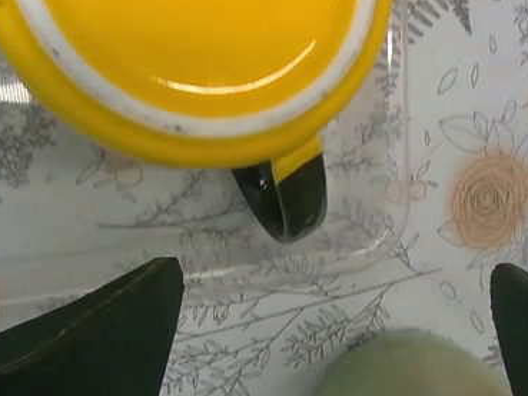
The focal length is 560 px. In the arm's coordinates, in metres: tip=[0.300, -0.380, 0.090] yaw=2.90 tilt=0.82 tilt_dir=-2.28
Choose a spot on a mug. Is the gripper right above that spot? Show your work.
Mug: at (189, 9)
Where the gripper would land: (257, 229)
Error right in the image ≈ -0.039 m
Error up in the image ≈ 0.061 m
Image right, in the arm's axes = (cos(yaw), sin(yaw)) = (cos(2.90), sin(2.90)) = (-0.971, 0.239)
Image up, in the arm's axes = (-sin(yaw), cos(yaw)) = (-0.239, -0.971)
Move = error right · image right + error up · image up = -0.039 · (-0.971, 0.239) + 0.061 · (-0.239, -0.971) = (0.023, -0.069) m
New position = tip + move = (0.300, -0.380) + (0.023, -0.069) = (0.323, -0.449) m
Distance to move = √(0.023² + (-0.069)²) = 0.073 m
Lined up (within 0.02 m)? 0.073 ≥ 0.02, so no
